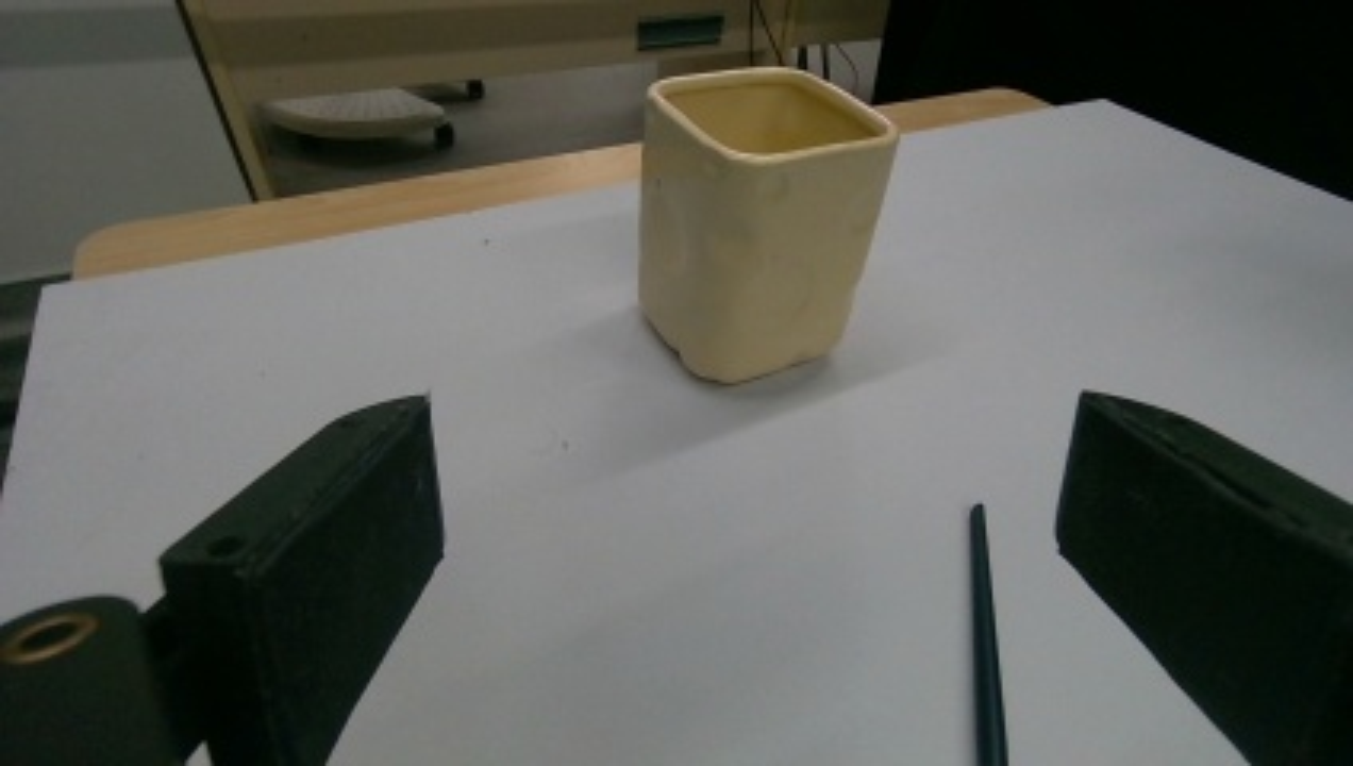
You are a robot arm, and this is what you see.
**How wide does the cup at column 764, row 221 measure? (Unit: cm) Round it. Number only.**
10

